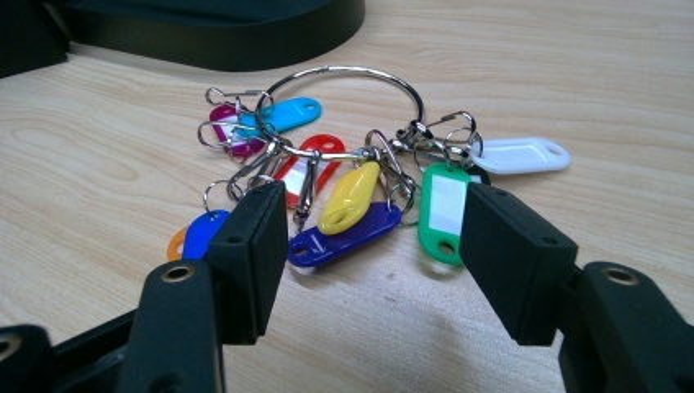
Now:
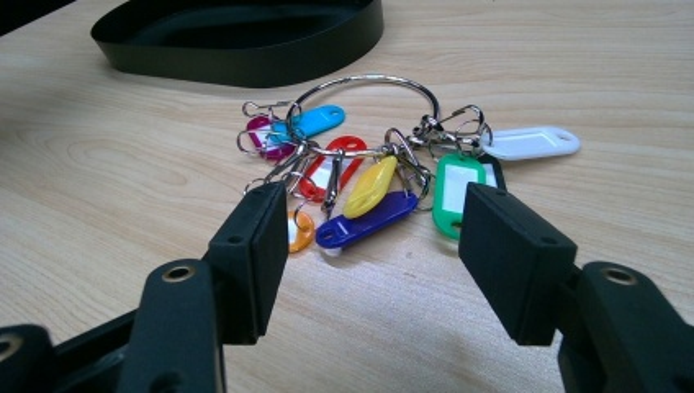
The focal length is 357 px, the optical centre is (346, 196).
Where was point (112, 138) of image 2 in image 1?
[47, 118]
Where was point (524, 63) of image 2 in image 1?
[512, 65]
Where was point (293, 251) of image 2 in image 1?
hidden
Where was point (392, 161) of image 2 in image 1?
[373, 167]
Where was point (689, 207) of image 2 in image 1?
[678, 234]
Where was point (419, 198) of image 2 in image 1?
[403, 212]
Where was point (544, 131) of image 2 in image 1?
[534, 143]
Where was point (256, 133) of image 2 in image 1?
[221, 126]
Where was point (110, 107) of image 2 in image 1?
[47, 80]
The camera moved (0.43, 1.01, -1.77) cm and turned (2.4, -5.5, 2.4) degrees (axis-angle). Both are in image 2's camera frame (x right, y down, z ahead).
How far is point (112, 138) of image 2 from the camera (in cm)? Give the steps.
Same point in image 1: (47, 118)
Lens distortion: small
With the camera's turn undone = (47, 118) rotated by (-2.4, 5.5, -2.4) degrees = (101, 149)
Shift in x = 101 − 112 = -11 px
Pixels from centre = 101 − 346 = -245 px
Depth = (focal length × move right − pixels from centre × move ahead) / shift = (357 × 0.43 − (-245) × (-1.77)) / (-11) = (153.51 − 433.65) / (-11) = -280.14 / (-11) = 25.5 cm
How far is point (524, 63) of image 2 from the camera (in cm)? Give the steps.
Same point in image 1: (512, 65)
Lens distortion: small
With the camera's turn undone = (512, 65) rotated by (-2.4, 5.5, -2.4) degrees = (547, 68)
Shift in x = 547 − 524 = 23 px
Pixels from centre = 547 − 346 = 201 px
Depth = (focal length × move right − pixels from centre × move ahead) / shift = (357 × 0.43 − 201 × (-1.77)) / 23 = (153.51 − (-355.77)) / 23 = 509.28 / 23 = 22.1 cm
